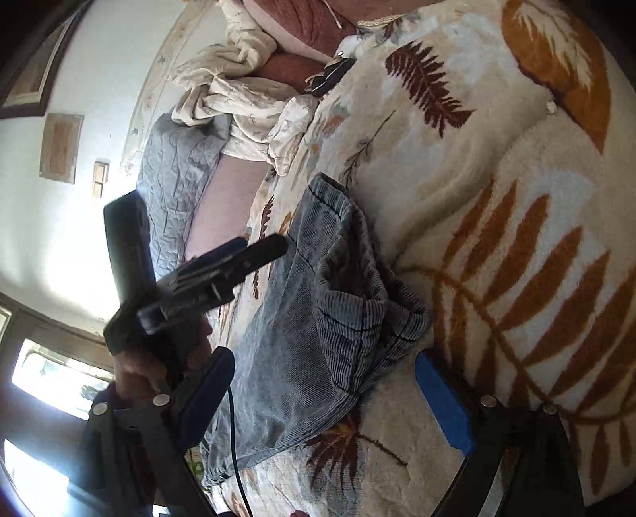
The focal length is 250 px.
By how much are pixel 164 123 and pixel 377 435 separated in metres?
0.889

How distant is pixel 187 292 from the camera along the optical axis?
0.434ft

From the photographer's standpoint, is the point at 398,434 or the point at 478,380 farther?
the point at 398,434

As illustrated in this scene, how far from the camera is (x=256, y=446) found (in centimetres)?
22.9

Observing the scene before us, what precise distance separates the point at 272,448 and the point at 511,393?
222 millimetres

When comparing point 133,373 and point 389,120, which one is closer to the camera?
point 133,373

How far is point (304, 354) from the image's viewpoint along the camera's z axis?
0.183 m

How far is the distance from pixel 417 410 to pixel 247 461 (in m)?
0.269

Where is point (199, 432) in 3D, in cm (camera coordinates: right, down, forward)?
(-4.2, 5.3, 6.5)

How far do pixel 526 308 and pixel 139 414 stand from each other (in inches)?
5.65

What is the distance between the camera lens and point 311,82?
36.4cm

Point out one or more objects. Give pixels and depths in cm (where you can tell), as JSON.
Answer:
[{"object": "pants", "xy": [318, 318], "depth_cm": 11.6}, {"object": "thin black cable", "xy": [232, 437]}]

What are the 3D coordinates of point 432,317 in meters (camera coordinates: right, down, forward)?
(0.052, 0.017, 0.106)

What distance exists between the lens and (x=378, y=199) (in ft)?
0.546

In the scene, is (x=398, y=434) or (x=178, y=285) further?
(x=178, y=285)

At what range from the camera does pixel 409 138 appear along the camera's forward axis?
154 millimetres

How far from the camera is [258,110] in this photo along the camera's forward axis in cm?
43.1

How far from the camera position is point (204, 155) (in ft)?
1.705
